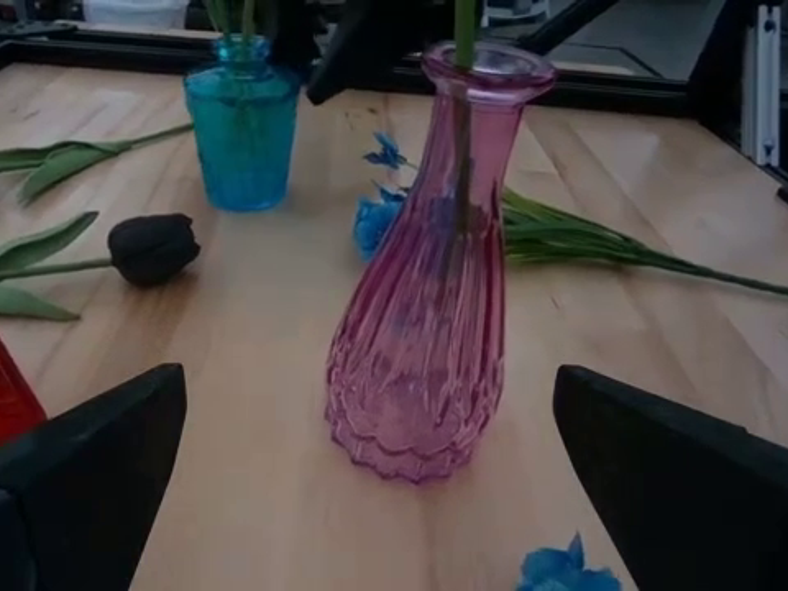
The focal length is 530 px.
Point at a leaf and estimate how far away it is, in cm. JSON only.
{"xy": [20, 253], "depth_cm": 27.4}
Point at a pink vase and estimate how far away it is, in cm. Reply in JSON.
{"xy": [417, 343], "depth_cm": 17.3}
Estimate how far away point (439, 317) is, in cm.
16.9
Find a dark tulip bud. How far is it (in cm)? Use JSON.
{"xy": [155, 247], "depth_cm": 26.7}
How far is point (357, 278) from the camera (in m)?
0.302
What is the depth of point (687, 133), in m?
0.521
